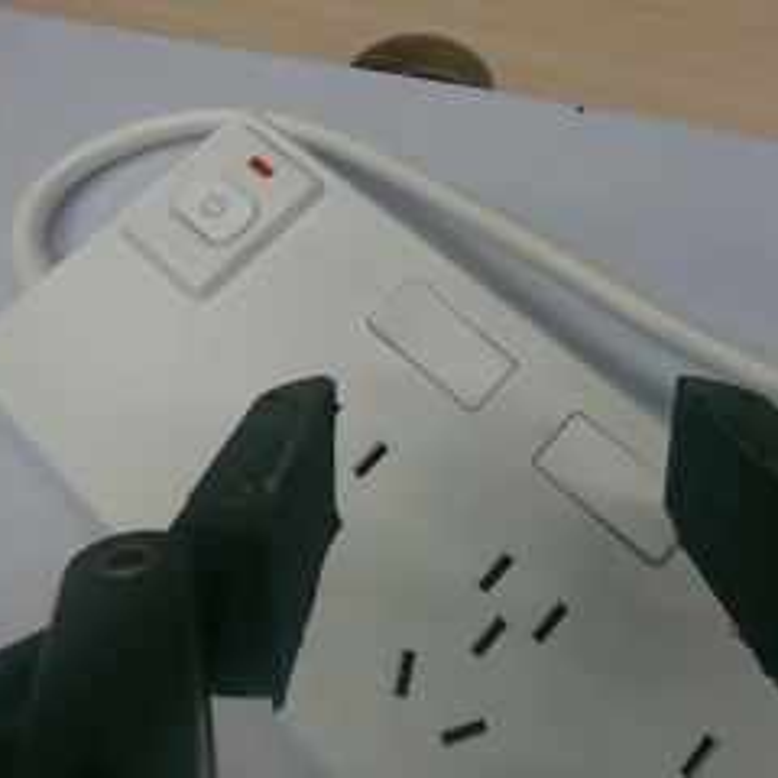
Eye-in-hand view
Operator: What does the power button located at <215, 205> measure across?
Robot: 1.2 centimeters
